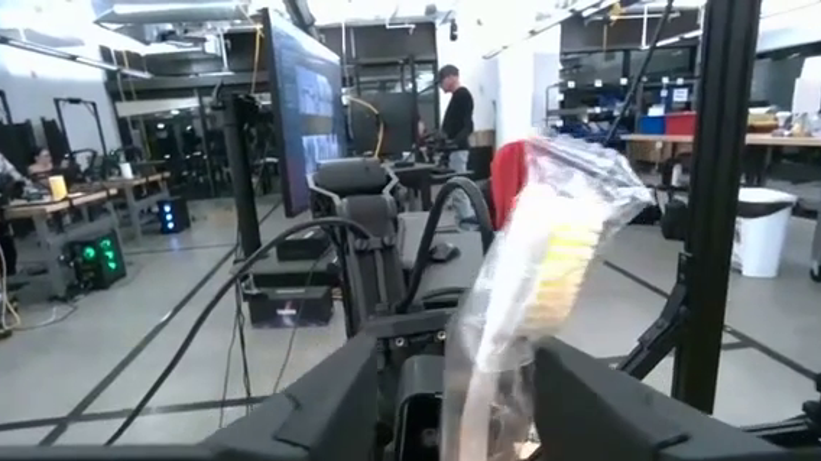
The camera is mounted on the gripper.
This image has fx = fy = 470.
Is the wrapper located at (521, 286) positioned to the left or right of the gripper in this frame?

The wrapper located at (521, 286)? right.

Along the gripper frame's vertical axis, how far is the wrapper located at (521, 286) from where the gripper points?

Estimate: 1.7 centimetres up.

